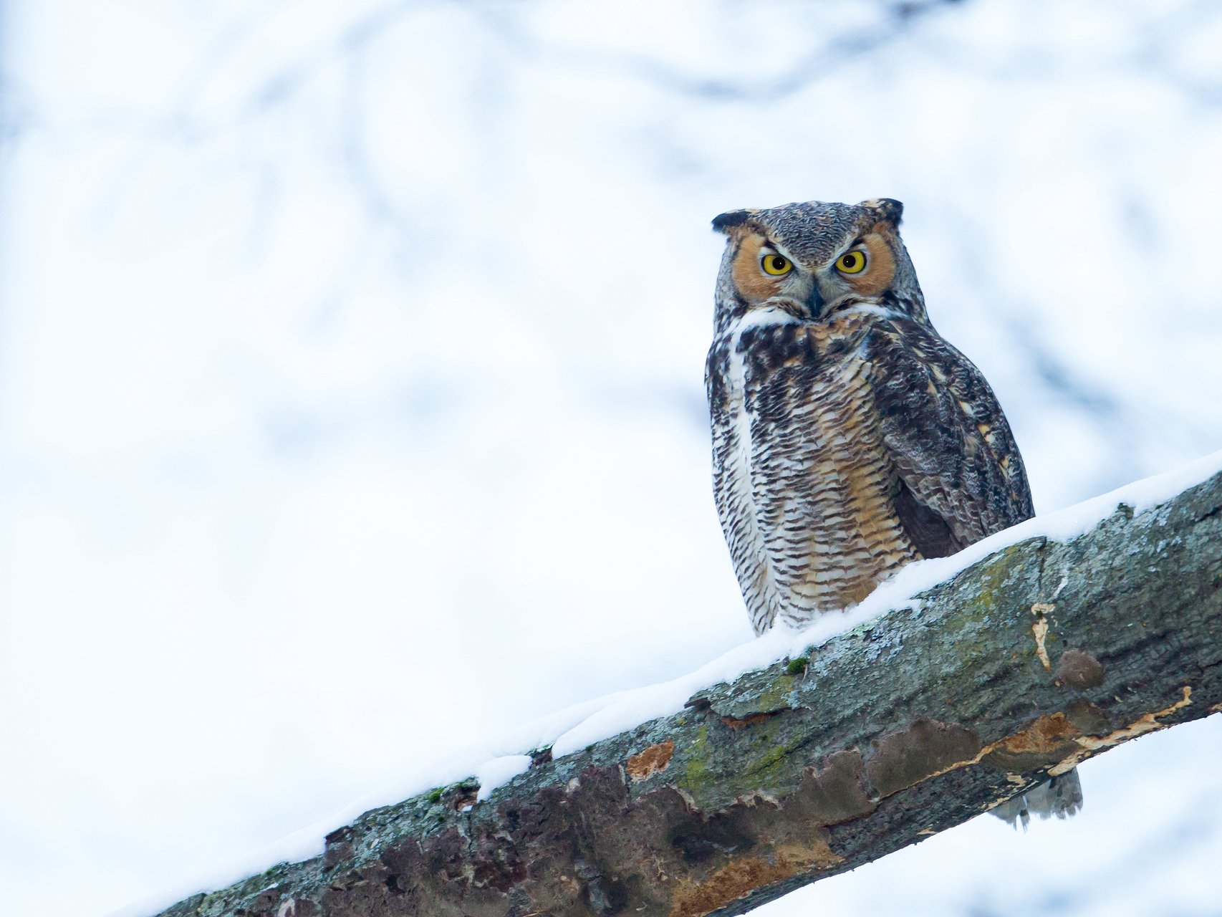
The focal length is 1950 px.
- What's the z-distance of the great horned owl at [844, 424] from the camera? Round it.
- The camera's distance to the great horned owl at [844, 424] comes out to 1.5 m.
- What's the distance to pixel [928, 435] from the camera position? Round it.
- The distance between the lens and pixel [928, 435] is 1.5 m.
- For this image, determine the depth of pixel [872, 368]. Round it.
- Along the camera's viewing axis, pixel [872, 368] is 1.5 m out.
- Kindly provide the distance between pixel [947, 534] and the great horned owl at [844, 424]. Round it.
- Measured in 3D, the distance from pixel [947, 534] to the great horned owl at [844, 424] is 0.1 m.
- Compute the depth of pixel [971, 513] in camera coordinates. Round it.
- From where the picture was taken, pixel [971, 513] is about 1.5 m away.
